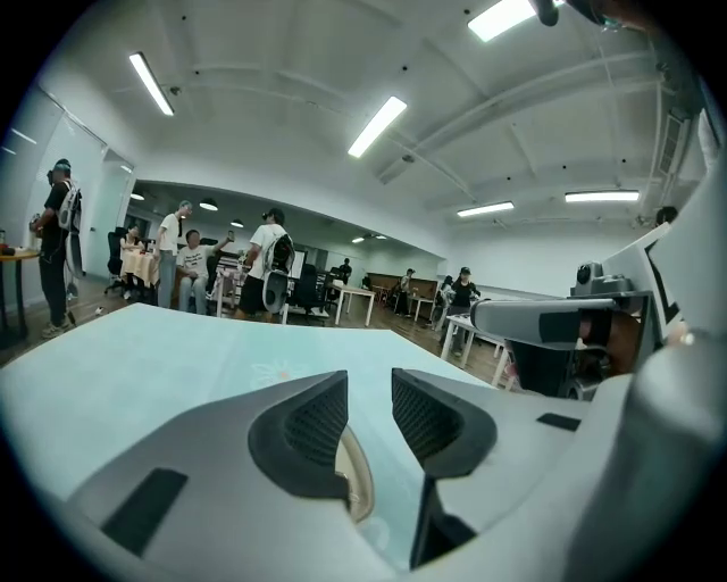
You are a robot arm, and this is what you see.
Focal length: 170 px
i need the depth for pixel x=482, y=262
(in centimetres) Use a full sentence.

In this image, the depth of pixel x=482, y=262 is roughly 424.5 centimetres.

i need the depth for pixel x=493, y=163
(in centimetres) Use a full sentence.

Seen from the camera, pixel x=493, y=163 lies at a depth of 219.3 centimetres.

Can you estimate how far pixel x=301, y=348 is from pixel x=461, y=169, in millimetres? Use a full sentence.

The segment joining pixel x=461, y=169 and pixel x=301, y=348 has a length of 3898 millimetres.

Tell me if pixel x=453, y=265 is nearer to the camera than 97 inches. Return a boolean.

False

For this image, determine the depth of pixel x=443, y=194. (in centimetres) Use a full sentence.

The distance between the lens and pixel x=443, y=194 is 369.6 centimetres.

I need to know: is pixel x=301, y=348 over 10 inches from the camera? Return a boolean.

True

